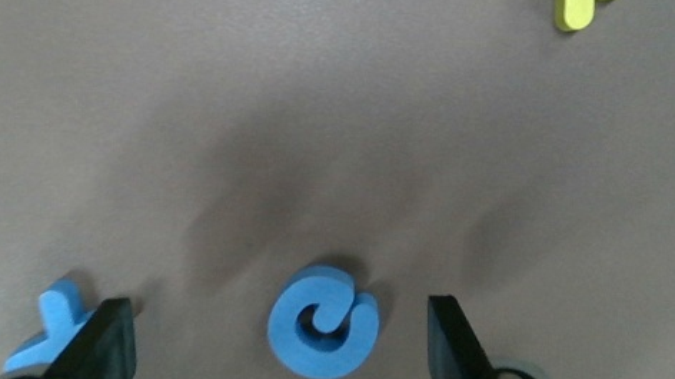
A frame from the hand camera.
<question>I'd like to know the width of the blue letter at [322, 319].</question>
<answer>1.2 in</answer>
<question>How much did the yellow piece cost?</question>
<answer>I can't tell its price from the photo.</answer>
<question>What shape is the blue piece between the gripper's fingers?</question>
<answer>Spiral</answer>
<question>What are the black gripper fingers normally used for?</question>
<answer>Grasping and holding objects</answer>
